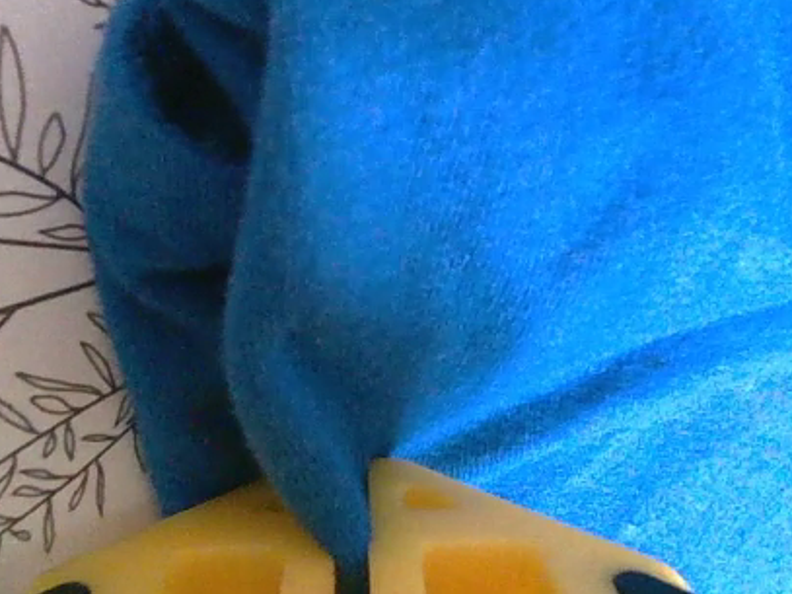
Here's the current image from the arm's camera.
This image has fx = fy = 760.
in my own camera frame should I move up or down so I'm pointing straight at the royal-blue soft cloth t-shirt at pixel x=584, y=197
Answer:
Up in the wrist-cam view.
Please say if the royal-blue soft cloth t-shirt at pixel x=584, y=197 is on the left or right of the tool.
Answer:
Easy: right.
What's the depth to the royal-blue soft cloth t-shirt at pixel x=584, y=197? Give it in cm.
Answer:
It's 8.7 cm away.
